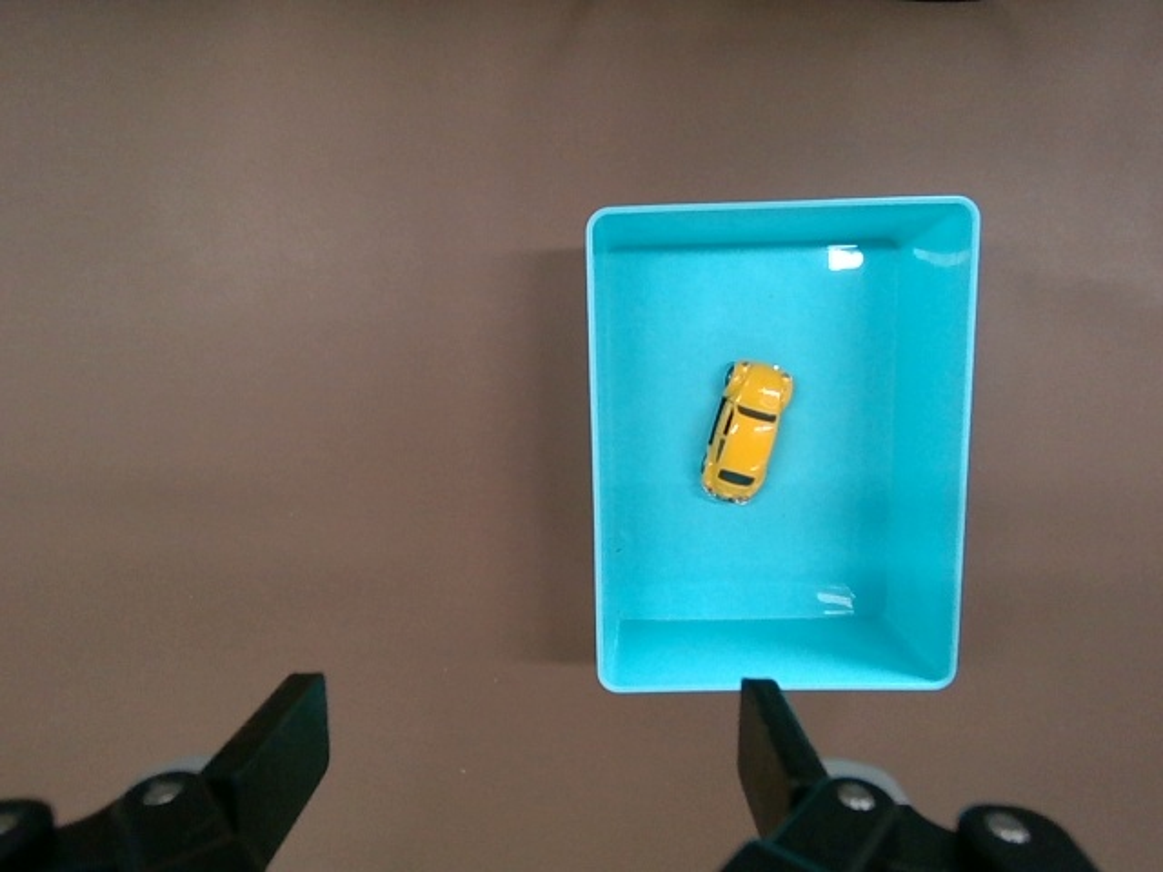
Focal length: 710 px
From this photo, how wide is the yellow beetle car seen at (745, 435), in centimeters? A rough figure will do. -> approx. 4 centimeters
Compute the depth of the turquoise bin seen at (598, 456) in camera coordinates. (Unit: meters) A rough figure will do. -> approx. 0.45 meters
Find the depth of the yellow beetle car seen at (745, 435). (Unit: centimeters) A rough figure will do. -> approx. 51 centimeters
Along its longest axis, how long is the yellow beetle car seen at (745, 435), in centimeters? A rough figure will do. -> approx. 11 centimeters
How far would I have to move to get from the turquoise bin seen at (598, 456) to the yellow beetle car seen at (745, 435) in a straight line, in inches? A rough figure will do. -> approx. 5 inches
